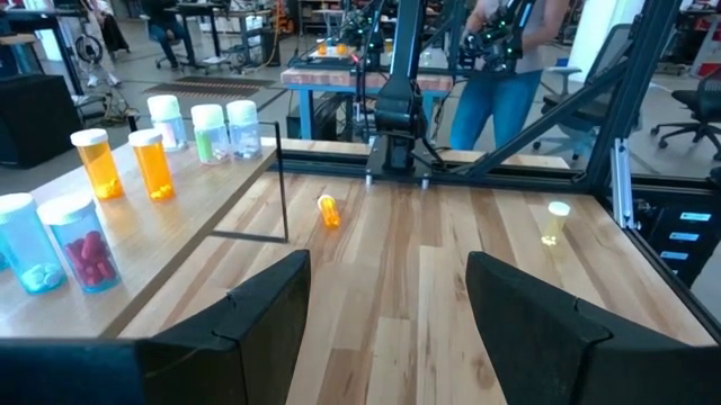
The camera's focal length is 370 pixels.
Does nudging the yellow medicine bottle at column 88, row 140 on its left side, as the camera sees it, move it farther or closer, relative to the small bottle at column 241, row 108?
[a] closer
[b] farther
a
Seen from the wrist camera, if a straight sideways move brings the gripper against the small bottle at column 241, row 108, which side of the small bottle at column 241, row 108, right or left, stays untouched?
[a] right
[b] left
b
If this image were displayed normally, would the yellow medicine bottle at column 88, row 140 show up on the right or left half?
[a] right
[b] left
b
